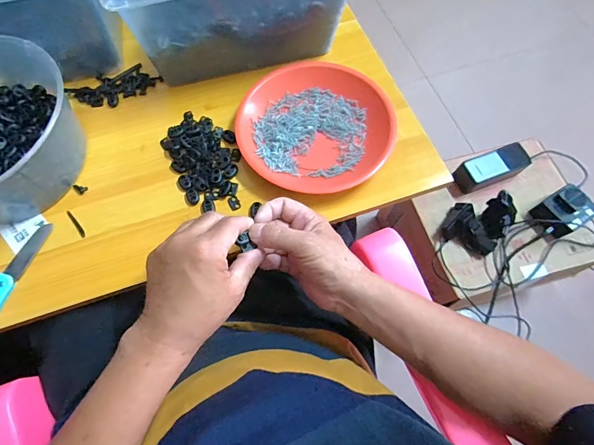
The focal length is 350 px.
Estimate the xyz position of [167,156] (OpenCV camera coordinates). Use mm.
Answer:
(-172, -87, 452)

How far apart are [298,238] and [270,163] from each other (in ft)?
0.461

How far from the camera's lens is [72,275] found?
0.395 metres

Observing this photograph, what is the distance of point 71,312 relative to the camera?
1.289 ft

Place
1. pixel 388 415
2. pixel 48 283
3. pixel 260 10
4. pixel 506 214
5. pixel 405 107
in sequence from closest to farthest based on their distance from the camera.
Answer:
pixel 388 415 → pixel 48 283 → pixel 260 10 → pixel 405 107 → pixel 506 214

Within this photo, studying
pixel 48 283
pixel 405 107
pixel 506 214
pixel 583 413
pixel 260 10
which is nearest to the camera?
pixel 583 413

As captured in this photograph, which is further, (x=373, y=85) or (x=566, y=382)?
(x=373, y=85)

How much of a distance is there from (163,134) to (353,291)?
0.332m

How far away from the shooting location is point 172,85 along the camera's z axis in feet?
1.635

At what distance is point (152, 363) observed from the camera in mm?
268

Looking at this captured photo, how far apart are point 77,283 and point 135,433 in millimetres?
209

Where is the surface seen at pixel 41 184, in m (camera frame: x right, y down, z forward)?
(-0.312, -0.047, 0.407)

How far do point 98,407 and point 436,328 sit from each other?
11.47 inches

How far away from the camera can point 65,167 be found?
1.365ft

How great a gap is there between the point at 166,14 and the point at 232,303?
0.342 metres

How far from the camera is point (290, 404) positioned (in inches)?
10.84

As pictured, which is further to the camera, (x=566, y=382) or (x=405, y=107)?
(x=405, y=107)

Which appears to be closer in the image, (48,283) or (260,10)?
(48,283)

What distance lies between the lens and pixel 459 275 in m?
0.679

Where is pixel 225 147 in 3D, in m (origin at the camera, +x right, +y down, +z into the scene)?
(-0.094, -0.098, 0.453)

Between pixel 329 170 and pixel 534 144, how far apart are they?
580mm

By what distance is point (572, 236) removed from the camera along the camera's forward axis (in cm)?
68.6

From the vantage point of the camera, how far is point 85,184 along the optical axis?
432mm
